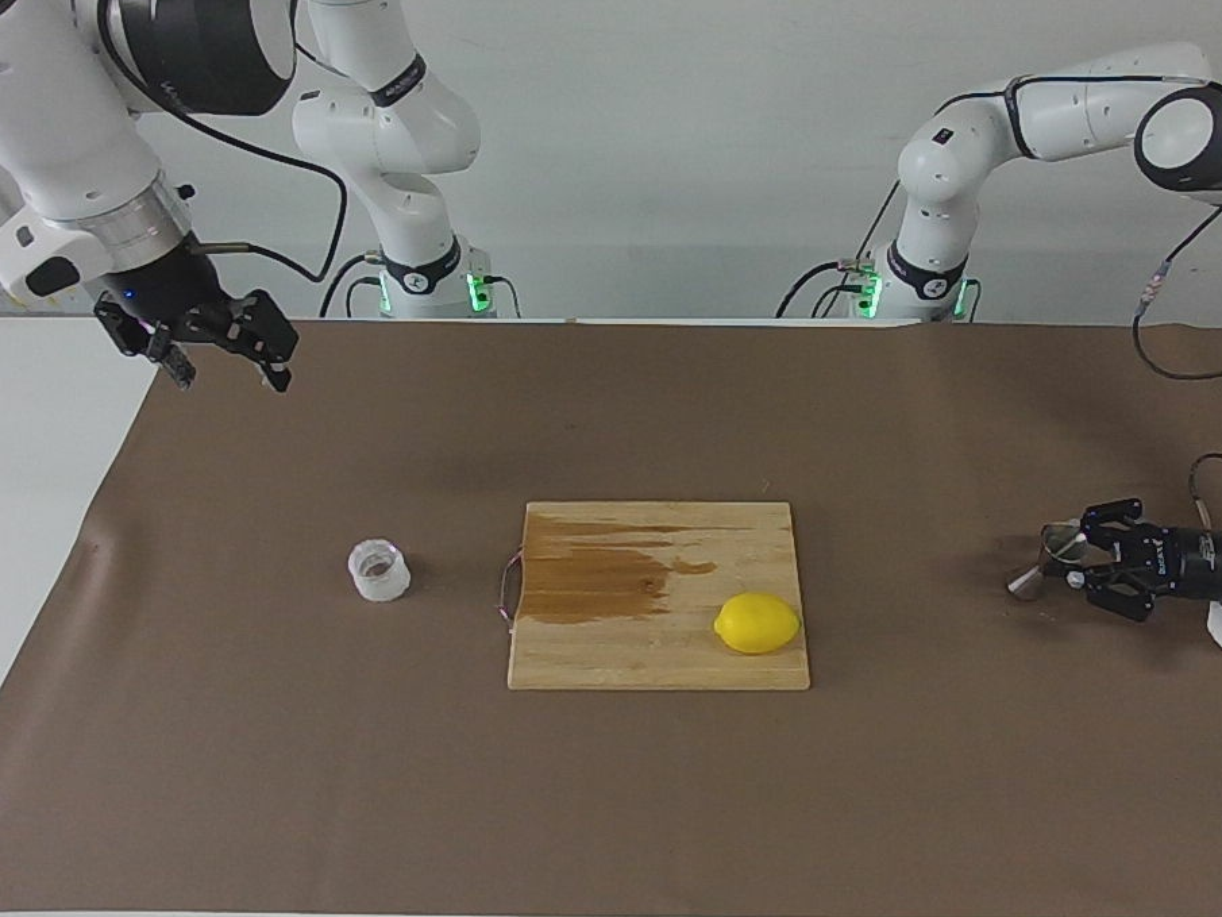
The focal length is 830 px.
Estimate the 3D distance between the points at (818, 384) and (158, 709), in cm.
90.5
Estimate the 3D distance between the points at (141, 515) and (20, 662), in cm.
20.5
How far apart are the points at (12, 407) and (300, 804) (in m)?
0.738
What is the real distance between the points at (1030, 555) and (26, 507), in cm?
125.0
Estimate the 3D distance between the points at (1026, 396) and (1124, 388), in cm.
14.6
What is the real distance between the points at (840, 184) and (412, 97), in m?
1.013
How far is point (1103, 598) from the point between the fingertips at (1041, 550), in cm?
7.9
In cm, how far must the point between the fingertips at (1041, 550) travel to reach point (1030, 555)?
10.7
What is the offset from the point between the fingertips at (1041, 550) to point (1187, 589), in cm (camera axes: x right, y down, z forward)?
12.2, 3.5, -6.0
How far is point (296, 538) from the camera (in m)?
1.019
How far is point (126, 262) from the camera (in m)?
0.580
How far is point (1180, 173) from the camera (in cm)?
86.4
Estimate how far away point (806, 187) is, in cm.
178.7
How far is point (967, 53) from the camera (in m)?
1.555
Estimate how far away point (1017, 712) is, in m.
0.899
